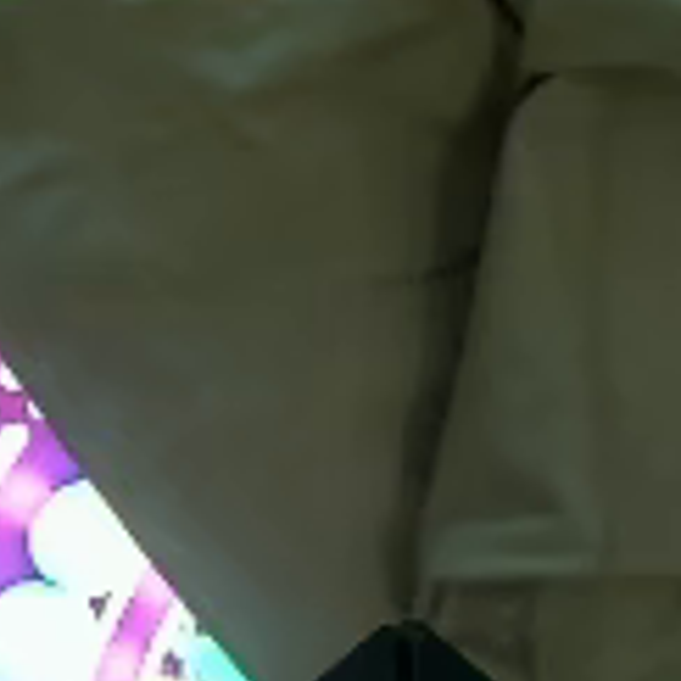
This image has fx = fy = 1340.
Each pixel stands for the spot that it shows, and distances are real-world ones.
The spot at (454, 186) lies at a distance from the spot at (510, 265) of about 0.046 m.
The Euclidean distance from the spot at (159, 510) to the spot at (293, 226) measures 0.108 m.
The 3D distance between the spot at (41, 58) and the spot at (25, 170) comes to 0.041 m.
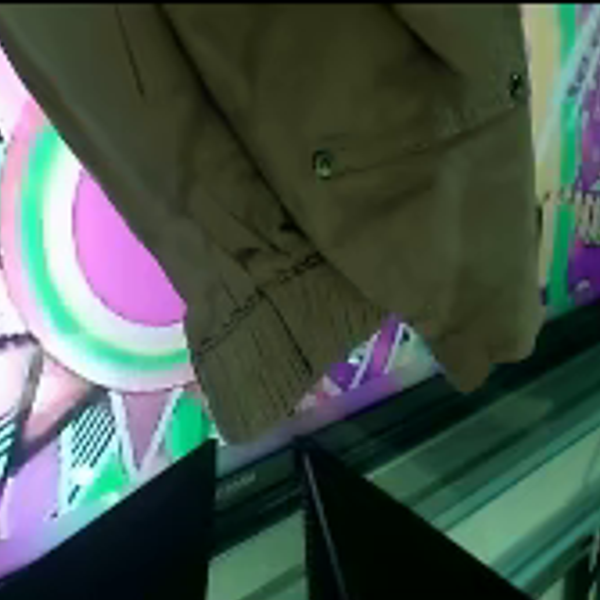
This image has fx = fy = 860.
The spot at (235, 152) lies at a distance from the spot at (195, 116) of about 0.019 m.
The Euclidean distance from the spot at (12, 228) to the spot at (26, 105) measures 0.040 m.
The 3D distance between the spot at (267, 62) and the spot at (264, 476) comes to 0.180 m.
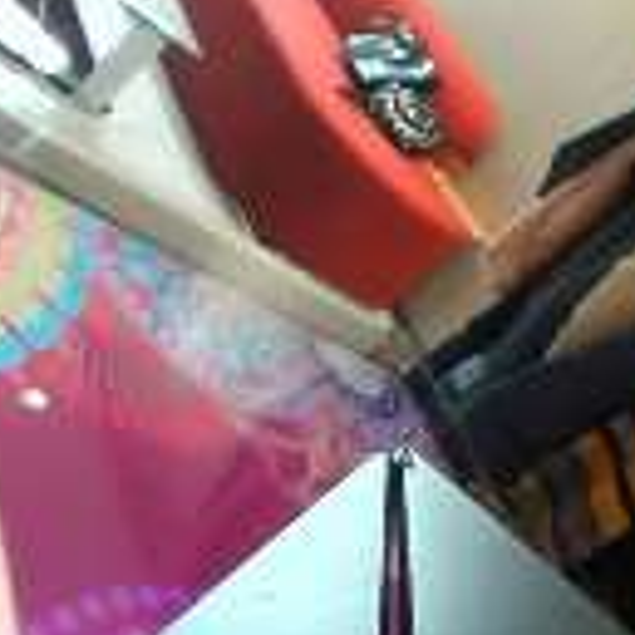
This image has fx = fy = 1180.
The spot at (607, 529) lies at a distance from the spot at (110, 238) of about 0.584 m.
The Euclidean distance from the spot at (81, 105) to the spot at (140, 243) measures 1.317 m.
The 3D distance between the spot at (297, 169) and the spot at (475, 292) comes to 0.692 m.
